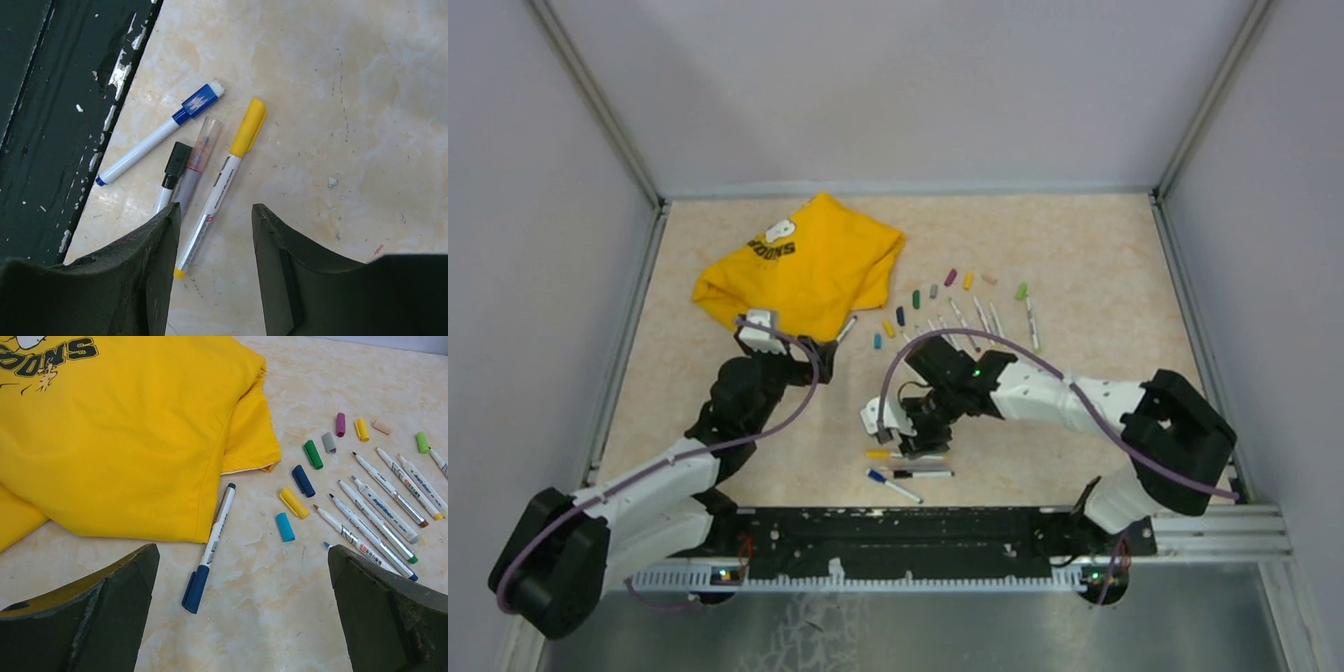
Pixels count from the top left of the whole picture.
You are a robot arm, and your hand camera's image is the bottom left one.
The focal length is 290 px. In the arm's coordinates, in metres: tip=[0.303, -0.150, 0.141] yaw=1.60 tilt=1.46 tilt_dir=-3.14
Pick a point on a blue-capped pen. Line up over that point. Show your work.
Blue-capped pen: at (210, 548)
Going straight down, the gripper lands at: (208, 615)
Gap right in the picture ≈ -0.004 m
Gap up in the picture ≈ 0.057 m
Picture right, in the arm's axes = (cos(yaw), sin(yaw)) = (cos(1.60), sin(1.60)) = (-0.029, 1.000)
Picture up, in the arm's axes = (-sin(yaw), cos(yaw)) = (-1.000, -0.029)
Move = gap right × picture right + gap up × picture up = -0.004 × (-0.029, 1.000) + 0.057 × (-1.000, -0.029) = (-0.057, -0.006) m
Target = tip + move = (0.303, -0.150) + (-0.057, -0.006) = (0.246, -0.156) m
Length of the move = √((-0.057)² + (-0.006)²) = 0.057 m
Lined up before moving (within 0.02 m)? 0.057 ≥ 0.02, so no
